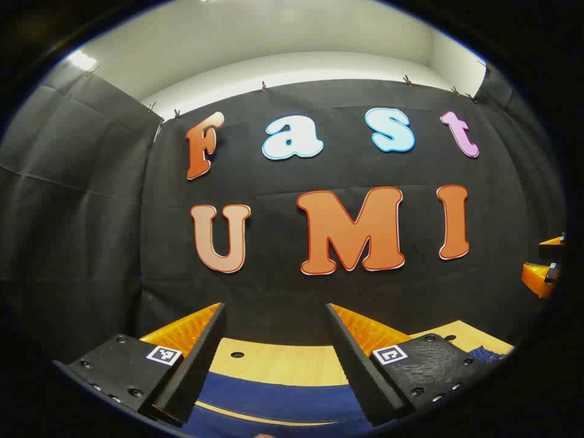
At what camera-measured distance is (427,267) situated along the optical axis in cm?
54.5

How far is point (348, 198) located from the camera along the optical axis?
59.5 centimetres

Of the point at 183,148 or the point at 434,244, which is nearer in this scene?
the point at 434,244

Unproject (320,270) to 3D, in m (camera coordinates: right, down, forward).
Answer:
(0.093, 0.185, 0.598)

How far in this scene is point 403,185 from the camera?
563 millimetres

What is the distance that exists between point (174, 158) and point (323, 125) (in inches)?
27.17

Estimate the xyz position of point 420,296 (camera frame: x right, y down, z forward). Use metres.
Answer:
(0.481, 0.315, 0.549)

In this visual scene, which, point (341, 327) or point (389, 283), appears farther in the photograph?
point (389, 283)

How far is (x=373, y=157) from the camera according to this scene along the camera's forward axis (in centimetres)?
59.1

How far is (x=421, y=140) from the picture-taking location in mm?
553

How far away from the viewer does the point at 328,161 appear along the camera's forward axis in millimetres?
628

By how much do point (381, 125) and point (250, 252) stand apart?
71.6 cm

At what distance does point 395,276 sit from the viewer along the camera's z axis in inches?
21.97

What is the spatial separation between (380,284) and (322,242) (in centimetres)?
25.9

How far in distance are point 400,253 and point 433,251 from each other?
14.8 cm

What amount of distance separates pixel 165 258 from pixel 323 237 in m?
0.696

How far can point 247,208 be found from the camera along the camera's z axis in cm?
67.4

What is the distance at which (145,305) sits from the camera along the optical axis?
0.693 metres

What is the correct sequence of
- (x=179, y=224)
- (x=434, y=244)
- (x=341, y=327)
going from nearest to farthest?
(x=341, y=327)
(x=434, y=244)
(x=179, y=224)

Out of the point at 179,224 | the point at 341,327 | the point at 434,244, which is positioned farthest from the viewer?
the point at 179,224

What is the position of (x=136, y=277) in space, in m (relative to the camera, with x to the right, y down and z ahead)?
(-0.763, 0.331, 0.694)

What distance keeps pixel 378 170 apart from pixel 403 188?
0.110 metres
